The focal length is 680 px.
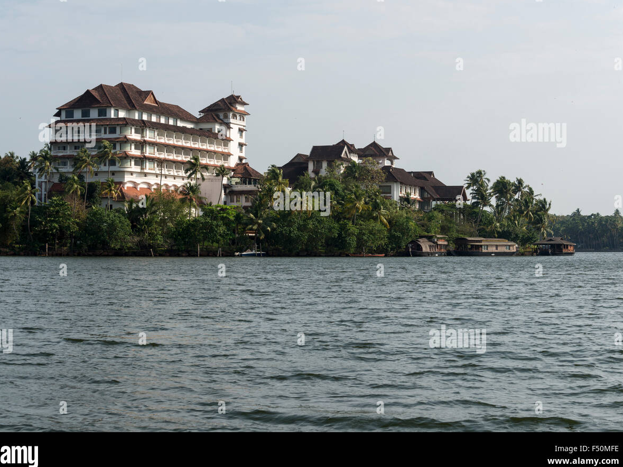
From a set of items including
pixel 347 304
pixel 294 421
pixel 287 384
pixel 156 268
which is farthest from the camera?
pixel 156 268

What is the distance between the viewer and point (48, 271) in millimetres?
66928

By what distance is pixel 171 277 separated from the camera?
62212 mm

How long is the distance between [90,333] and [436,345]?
42.8ft

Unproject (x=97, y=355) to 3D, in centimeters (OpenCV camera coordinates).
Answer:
(-671, 384, 2135)

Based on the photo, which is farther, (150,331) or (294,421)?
(150,331)

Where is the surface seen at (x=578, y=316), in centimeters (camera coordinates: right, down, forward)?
(1381, 427, 3553)

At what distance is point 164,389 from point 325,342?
362 inches

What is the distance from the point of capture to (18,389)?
16.6 metres

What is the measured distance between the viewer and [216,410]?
48.7 ft

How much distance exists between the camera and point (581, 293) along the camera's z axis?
51.8 metres

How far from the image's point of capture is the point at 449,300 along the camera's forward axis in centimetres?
4371

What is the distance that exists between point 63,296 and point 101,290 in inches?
160

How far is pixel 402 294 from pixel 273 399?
107ft

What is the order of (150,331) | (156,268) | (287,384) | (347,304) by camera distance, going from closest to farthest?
(287,384)
(150,331)
(347,304)
(156,268)

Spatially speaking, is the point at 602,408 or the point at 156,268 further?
the point at 156,268

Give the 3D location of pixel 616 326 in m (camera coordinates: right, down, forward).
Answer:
(13.75, 4.20, 31.00)

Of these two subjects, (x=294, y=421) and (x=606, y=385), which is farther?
(x=606, y=385)

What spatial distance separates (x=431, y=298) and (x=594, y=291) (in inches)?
679

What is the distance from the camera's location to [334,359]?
21.1 m

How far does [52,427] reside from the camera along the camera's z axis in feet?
44.1

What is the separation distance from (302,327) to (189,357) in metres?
8.68

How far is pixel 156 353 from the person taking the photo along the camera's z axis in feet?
71.5
